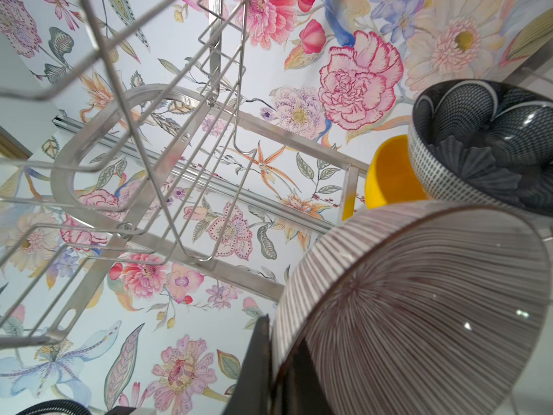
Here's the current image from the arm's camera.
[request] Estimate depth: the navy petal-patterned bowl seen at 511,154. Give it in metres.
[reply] 0.178 metres
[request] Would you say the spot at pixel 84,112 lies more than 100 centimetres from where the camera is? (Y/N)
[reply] N
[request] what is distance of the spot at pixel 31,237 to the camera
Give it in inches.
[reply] 23.8 inches
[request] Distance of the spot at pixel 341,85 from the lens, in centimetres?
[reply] 38.3 centimetres
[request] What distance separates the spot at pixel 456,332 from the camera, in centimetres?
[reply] 11.8 centimetres
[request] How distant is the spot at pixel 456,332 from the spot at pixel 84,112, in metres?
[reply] 0.922 metres
